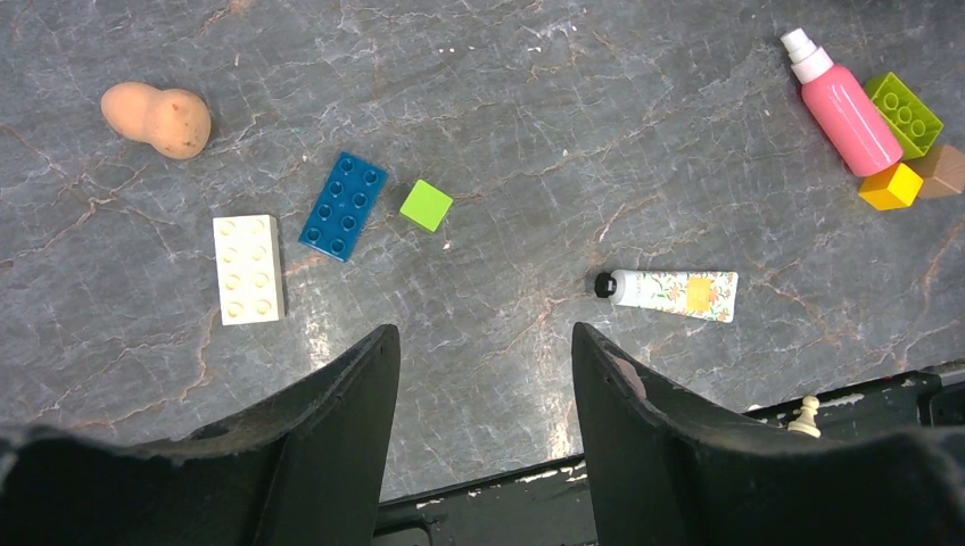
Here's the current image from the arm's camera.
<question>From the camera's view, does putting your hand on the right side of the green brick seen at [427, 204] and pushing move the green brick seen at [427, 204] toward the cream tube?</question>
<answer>No</answer>
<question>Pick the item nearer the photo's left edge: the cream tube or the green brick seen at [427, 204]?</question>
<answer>The green brick</answer>
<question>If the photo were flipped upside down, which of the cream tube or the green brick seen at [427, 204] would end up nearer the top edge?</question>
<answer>The cream tube</answer>
